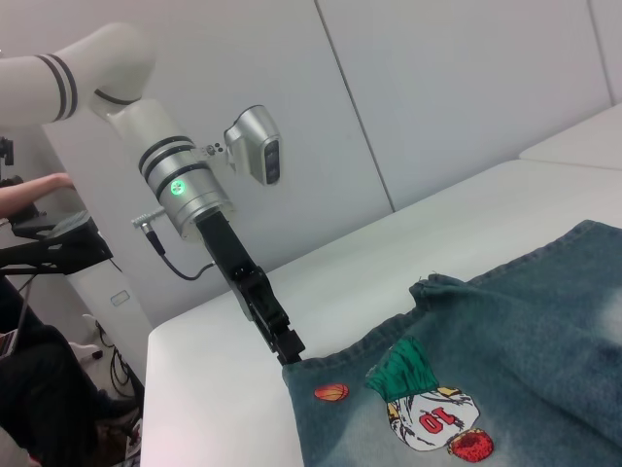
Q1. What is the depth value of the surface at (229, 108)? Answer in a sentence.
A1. From the lens, the surface at (229, 108) is about 0.799 metres away.

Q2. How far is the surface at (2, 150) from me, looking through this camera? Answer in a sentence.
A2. The depth of the surface at (2, 150) is 2.364 metres.

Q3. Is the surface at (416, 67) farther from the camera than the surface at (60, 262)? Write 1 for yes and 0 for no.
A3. 0

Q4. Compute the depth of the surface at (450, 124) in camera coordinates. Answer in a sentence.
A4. The surface at (450, 124) has a depth from the camera of 0.887 metres.

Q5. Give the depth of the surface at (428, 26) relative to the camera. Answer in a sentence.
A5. From the viewpoint of this photo, the surface at (428, 26) is 0.841 metres away.

